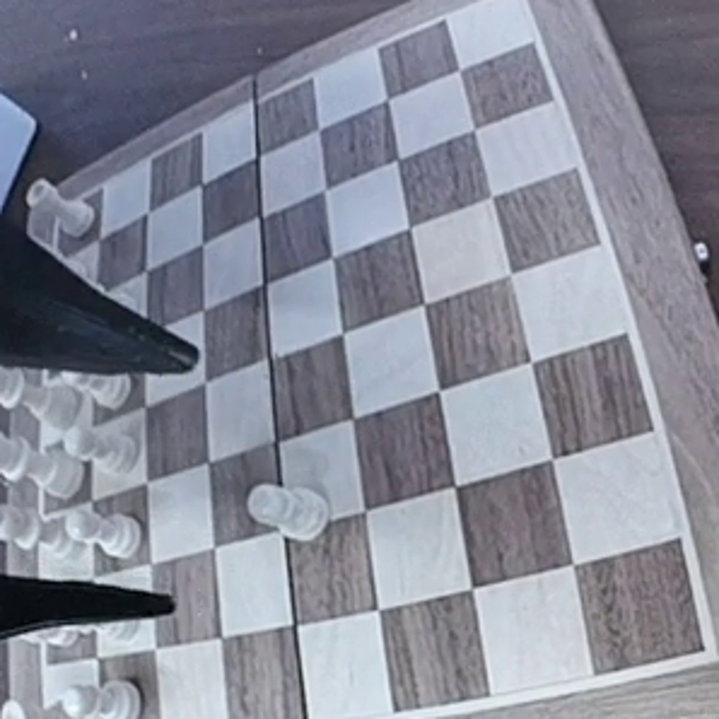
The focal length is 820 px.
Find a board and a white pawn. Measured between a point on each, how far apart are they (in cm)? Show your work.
Board: pixel (447, 314), depth ≈ 25.7 cm
White pawn: pixel (297, 512), depth ≈ 24.7 cm
Gap across the image ≈ 7.6 cm
Depth gap = 25.7 - 24.7 = 1.0 cm
Straight-line distance = sqrt(gap across the image^2 + depth gap^2) = sqrt(7.6^2 + 1.0^2) = 7.7 cm
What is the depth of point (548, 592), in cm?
21.7
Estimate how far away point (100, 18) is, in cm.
47.1
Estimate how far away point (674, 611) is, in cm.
20.1
